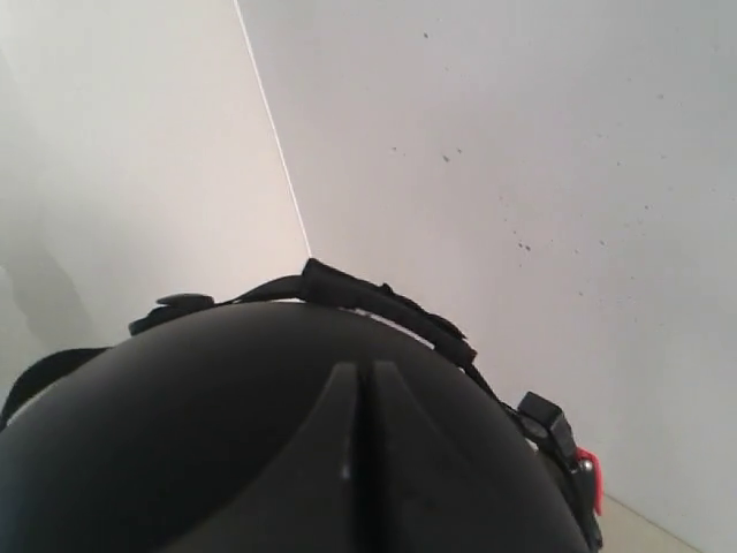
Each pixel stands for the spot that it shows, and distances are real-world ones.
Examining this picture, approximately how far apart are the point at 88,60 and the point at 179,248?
29.2 cm

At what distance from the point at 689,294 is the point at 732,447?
15.7 cm

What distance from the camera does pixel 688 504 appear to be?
596mm

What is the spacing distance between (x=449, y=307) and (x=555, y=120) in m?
0.33

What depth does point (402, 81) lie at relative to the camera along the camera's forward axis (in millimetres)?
674

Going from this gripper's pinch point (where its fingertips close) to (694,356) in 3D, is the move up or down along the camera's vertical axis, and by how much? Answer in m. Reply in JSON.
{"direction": "down", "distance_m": 0.063}

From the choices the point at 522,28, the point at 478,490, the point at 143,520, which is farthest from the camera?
the point at 522,28

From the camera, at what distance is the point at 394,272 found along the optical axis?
0.86 meters

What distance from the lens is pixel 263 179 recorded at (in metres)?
0.98

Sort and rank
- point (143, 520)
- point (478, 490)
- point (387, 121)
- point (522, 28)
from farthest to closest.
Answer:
point (387, 121) → point (522, 28) → point (143, 520) → point (478, 490)

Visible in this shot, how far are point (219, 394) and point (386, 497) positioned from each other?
55 mm

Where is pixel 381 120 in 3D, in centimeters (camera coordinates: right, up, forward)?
(1.9, 17.0, 73.6)

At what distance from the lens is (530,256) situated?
2.064 ft

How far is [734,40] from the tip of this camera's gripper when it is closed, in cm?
40.9

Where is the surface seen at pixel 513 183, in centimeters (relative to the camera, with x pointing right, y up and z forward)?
(15.5, 7.2, 60.5)

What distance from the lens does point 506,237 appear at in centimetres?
64.6

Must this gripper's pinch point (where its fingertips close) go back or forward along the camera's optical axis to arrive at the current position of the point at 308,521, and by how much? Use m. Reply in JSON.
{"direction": "back", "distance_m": 0.056}

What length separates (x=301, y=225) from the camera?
1.05 m

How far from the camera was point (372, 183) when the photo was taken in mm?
812

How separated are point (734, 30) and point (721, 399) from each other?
0.32m

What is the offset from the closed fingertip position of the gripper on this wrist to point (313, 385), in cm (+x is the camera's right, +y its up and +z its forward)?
(-1.1, 0.3, 0.2)

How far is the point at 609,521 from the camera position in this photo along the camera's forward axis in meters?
0.67

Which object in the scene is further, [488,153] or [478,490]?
[488,153]

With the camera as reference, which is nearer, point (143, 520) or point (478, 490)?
point (478, 490)

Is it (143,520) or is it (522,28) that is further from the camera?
(522,28)

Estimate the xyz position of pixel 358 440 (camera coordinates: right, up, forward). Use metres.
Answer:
(-0.001, -0.031, 0.093)

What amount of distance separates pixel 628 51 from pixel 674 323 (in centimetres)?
24.6
